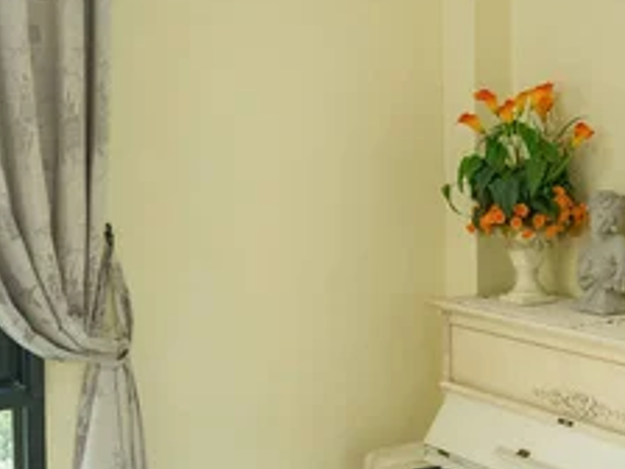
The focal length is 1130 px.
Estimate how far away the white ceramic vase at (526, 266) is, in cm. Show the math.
Edges: (530, 236), (530, 305)
Physical size ~ 16.9 cm
Size in the image = 305 - 236 = 69 px
Depth = focal length * physical size / size in the image = 1130 * 16.9 / 69 = 276.8 cm
